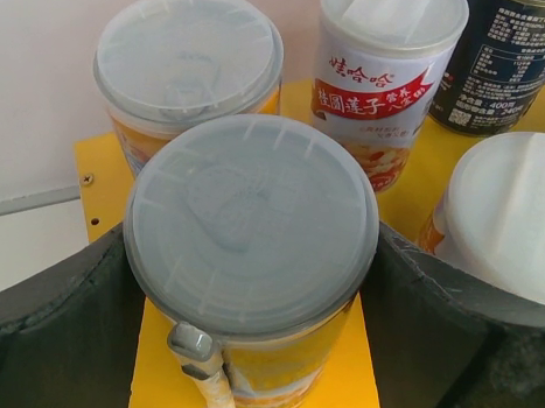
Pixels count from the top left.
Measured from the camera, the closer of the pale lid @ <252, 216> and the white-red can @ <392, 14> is the pale lid.
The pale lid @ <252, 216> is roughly 0.063 meters across.
